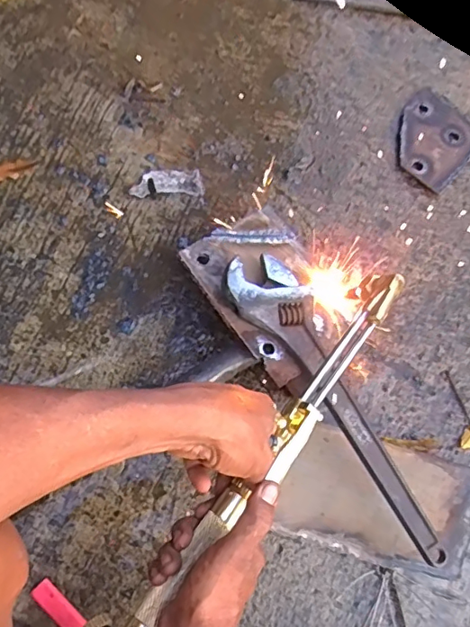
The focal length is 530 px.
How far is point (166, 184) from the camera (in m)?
0.686
